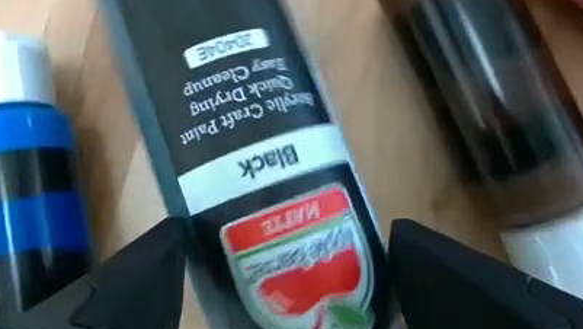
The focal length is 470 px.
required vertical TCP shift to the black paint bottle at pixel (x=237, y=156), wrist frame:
Up by 23mm
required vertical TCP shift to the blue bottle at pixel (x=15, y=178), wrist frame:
Up by 10mm
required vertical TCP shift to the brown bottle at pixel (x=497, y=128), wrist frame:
Up by 24mm
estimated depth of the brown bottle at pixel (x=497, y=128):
114mm
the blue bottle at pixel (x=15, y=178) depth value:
120mm
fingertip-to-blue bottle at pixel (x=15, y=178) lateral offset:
Left by 71mm
